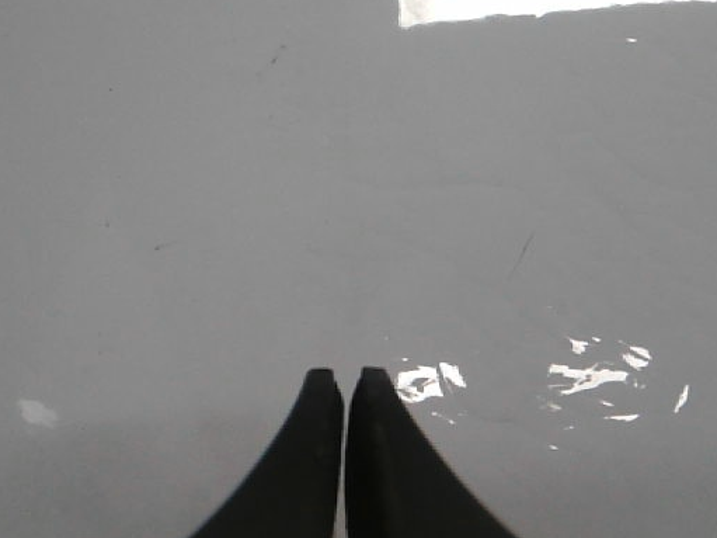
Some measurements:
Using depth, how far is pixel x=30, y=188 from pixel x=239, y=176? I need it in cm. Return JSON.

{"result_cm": 6.4}

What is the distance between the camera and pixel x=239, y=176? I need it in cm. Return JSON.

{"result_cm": 21.2}

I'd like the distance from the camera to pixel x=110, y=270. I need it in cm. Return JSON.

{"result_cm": 20.5}

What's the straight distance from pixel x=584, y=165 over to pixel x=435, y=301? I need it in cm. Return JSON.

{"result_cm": 6.3}

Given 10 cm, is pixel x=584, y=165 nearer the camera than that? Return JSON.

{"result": false}

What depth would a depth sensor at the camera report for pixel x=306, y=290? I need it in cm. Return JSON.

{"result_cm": 20.5}

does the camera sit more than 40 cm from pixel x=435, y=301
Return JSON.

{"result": false}

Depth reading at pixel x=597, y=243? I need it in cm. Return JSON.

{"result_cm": 20.7}

